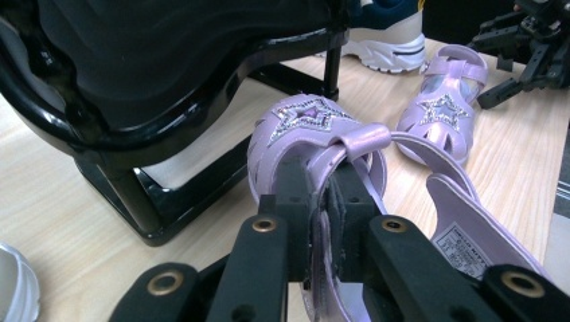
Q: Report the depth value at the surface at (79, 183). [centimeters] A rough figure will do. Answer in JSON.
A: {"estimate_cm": 27}
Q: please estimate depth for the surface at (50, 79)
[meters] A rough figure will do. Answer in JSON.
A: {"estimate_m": 0.13}
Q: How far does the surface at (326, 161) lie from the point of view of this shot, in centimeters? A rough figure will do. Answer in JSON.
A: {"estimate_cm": 10}
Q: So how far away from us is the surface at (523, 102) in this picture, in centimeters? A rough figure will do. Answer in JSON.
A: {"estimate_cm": 36}
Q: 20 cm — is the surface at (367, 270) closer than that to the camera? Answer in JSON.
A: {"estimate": true}
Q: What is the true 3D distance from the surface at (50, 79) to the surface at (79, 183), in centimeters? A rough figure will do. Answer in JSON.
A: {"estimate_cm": 18}
